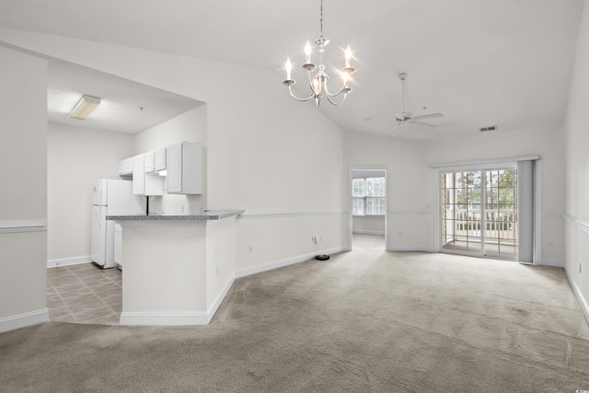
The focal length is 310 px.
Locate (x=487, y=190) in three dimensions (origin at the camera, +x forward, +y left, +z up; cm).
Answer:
(658, -414, 14)

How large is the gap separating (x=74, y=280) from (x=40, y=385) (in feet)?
10.7

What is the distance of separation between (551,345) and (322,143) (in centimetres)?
489

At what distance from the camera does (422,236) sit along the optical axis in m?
7.37

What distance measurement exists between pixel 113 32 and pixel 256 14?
1.58 m

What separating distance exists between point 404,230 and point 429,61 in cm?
424

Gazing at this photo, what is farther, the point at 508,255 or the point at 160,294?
the point at 508,255

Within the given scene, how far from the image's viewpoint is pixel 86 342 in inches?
103

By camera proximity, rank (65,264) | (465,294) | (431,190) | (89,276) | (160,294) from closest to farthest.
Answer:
(160,294) < (465,294) < (89,276) < (65,264) < (431,190)

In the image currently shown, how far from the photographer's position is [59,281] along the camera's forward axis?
4750 mm

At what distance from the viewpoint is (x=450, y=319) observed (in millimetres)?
3107

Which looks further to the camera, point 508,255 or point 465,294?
point 508,255

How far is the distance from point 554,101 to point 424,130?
2.19 m

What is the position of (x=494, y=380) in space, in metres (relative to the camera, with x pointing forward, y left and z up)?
(2.07, -1.35, -1.25)

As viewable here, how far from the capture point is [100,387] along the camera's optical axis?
201cm

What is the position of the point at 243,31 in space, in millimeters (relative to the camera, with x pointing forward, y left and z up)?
(3764, 627, 2022)

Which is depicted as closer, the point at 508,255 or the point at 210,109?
the point at 210,109

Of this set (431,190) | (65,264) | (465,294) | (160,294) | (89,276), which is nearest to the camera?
(160,294)

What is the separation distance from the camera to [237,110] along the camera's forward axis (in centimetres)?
485

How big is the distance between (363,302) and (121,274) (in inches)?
158

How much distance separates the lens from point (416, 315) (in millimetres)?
3229

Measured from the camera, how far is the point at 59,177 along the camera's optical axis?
591cm

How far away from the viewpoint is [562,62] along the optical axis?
3.93 metres
